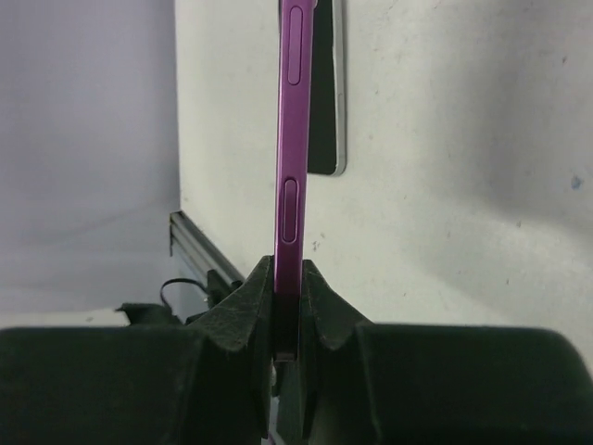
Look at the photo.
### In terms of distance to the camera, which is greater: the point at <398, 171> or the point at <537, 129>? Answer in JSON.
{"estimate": "point at <398, 171>"}

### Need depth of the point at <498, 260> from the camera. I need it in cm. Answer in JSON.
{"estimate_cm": 18.8}

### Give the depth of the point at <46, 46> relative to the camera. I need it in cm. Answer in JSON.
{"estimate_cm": 48.1}

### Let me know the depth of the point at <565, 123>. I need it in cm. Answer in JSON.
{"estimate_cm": 15.4}

